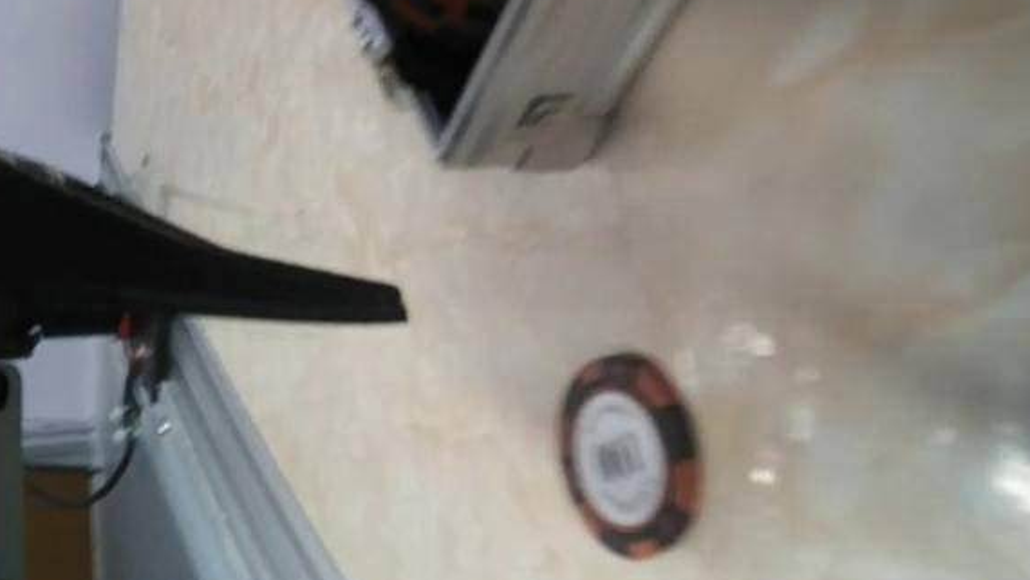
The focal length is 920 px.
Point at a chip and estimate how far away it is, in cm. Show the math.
Location: (629, 445)
Edge pixels: (605, 359), (654, 553)
Span in pixels = sqrt((654 - 605)^2 + (553 - 359)^2) = 200 px
Physical span: about 3.8 cm
Distance from the camera = focal length * physical span / span in pixels = 920 * 3.8 / 200 = 17.5 cm
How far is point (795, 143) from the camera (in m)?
0.141
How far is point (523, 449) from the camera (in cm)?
20.5
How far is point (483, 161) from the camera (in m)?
0.171
